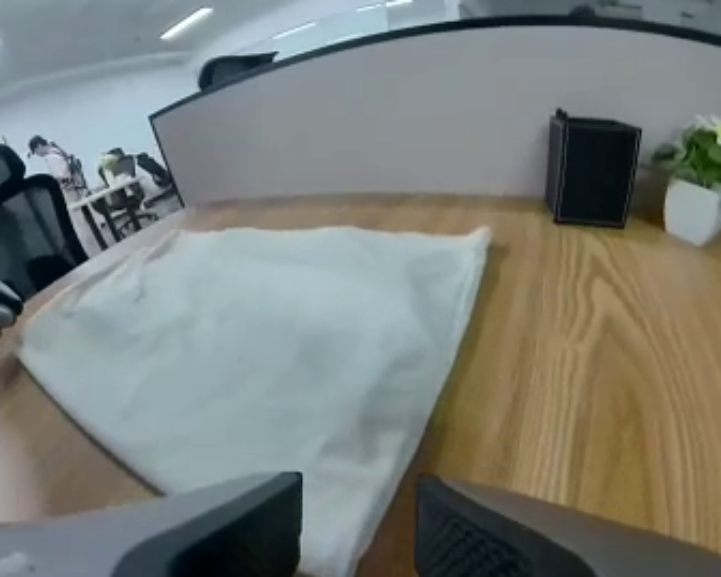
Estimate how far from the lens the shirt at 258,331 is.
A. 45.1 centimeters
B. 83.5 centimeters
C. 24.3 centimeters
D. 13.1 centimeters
C. 24.3 centimeters
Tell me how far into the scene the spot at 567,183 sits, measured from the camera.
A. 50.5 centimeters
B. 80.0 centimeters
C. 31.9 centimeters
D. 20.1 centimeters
C. 31.9 centimeters
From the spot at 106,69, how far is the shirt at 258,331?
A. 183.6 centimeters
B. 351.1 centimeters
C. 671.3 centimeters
C. 671.3 centimeters
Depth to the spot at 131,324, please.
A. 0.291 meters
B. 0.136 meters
A. 0.291 meters
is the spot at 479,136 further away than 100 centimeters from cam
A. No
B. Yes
A. No
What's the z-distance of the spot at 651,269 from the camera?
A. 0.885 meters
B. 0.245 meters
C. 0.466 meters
B. 0.245 meters
